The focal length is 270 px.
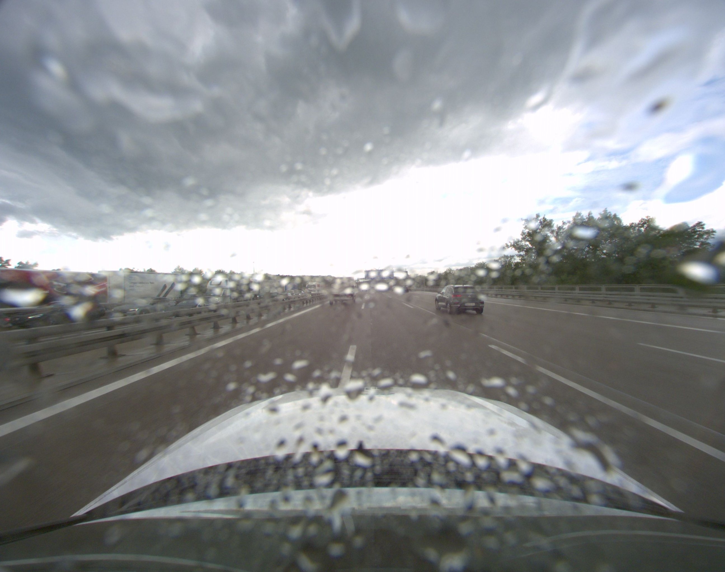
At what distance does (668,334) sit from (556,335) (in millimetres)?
3149

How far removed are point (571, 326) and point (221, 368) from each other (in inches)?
420

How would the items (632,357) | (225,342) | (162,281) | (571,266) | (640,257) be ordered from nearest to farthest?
1. (632,357)
2. (225,342)
3. (162,281)
4. (640,257)
5. (571,266)

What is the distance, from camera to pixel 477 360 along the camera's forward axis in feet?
17.3

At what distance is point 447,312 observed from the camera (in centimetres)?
1521

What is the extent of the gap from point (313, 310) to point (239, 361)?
12.2 metres

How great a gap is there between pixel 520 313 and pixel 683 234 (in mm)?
48426

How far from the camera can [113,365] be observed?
5.14 metres

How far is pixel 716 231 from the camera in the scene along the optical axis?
4066 centimetres

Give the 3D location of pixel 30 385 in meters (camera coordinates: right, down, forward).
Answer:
(-5.09, 1.51, 4.10)

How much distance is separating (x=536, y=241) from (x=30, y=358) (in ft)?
154

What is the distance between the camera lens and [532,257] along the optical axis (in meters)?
47.5

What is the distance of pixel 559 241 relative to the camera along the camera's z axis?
43443 mm

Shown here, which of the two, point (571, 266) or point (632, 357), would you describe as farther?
point (571, 266)

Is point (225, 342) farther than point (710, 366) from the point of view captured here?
Yes

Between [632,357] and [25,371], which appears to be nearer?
[25,371]

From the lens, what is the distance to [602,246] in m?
45.9

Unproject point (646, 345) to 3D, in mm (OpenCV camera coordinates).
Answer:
(6593, 1429, 6403)

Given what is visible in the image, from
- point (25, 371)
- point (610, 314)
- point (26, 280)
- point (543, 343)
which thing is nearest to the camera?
point (25, 371)

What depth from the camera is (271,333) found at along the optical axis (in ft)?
29.2

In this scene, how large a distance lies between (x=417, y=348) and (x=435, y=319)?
5799mm

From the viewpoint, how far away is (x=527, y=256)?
46.4m

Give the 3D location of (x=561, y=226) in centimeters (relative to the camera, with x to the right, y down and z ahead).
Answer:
(3108, -910, 4346)
